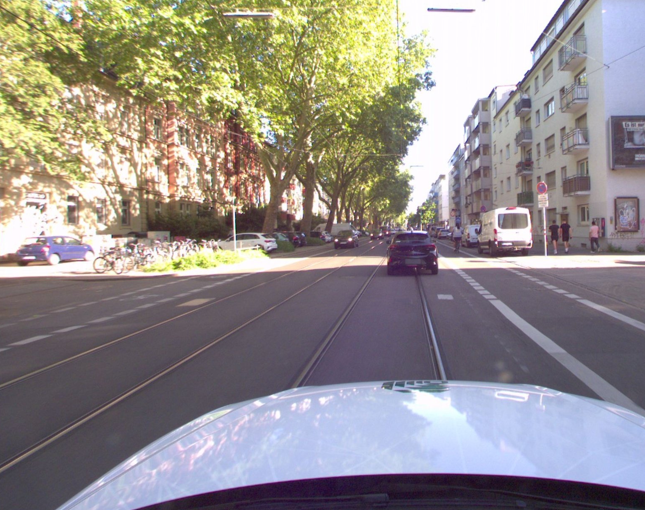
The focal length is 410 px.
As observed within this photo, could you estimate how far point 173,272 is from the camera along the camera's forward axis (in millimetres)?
18871

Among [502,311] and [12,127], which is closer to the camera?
[502,311]

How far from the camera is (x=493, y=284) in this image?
411 inches

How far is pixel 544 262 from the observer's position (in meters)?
15.6

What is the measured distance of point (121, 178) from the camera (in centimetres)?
3433

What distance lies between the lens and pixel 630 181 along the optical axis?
738 inches

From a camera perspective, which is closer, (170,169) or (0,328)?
(0,328)

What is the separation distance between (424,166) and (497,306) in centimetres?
3917

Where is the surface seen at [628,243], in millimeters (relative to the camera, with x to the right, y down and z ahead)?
(16437, -493, 18972)

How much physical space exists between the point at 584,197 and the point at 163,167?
34.1 m

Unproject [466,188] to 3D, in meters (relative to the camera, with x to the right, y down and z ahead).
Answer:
(22.47, -10.11, 59.51)

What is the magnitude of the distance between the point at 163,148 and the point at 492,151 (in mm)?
35297

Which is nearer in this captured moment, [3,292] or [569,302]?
[569,302]

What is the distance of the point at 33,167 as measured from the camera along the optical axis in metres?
27.2

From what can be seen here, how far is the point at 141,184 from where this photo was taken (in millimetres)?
36048

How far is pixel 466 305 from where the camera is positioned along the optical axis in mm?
7681

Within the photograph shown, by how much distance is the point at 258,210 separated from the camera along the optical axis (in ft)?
166

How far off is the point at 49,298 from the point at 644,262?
20.2 m

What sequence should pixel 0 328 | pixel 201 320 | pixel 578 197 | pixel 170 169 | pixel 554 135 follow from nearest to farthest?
pixel 201 320 < pixel 0 328 < pixel 578 197 < pixel 554 135 < pixel 170 169

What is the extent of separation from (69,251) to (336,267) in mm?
15576

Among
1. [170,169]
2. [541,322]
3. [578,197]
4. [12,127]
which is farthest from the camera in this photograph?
[170,169]

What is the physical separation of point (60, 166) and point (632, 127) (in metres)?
29.3

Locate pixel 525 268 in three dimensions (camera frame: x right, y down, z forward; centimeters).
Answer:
(752, 54, 1385)
